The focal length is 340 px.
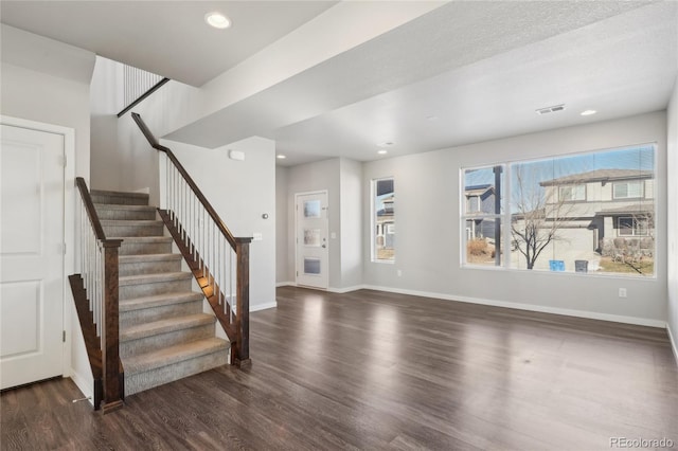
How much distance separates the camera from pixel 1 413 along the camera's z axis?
2346mm

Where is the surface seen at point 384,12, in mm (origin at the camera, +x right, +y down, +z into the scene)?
(271, -1285, 2051)

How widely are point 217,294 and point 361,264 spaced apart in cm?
428

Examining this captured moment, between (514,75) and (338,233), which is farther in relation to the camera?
(338,233)

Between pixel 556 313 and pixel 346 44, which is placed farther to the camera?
pixel 556 313

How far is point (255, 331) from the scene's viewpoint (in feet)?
13.9

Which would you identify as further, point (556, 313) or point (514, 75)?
point (556, 313)

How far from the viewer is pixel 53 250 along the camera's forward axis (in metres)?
2.92

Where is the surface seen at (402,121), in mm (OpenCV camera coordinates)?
(855, -1415, 4621)

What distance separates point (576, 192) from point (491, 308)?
215 cm

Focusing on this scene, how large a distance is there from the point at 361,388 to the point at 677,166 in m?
3.52

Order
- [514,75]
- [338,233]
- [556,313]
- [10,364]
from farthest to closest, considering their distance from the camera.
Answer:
[338,233]
[556,313]
[514,75]
[10,364]

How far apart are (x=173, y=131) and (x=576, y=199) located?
18.4 feet

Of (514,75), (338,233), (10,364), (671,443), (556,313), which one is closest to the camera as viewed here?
(671,443)

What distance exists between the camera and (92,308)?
2.86 meters

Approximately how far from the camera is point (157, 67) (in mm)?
3160

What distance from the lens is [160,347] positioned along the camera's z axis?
10.0ft

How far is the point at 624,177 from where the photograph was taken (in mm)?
4648

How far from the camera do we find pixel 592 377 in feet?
9.59

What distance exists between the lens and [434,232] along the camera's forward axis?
6336mm

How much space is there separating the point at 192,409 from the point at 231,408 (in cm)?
28

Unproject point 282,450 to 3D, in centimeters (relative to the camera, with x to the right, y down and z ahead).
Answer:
(-33, 130, 197)

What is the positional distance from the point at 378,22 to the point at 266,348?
3164 millimetres
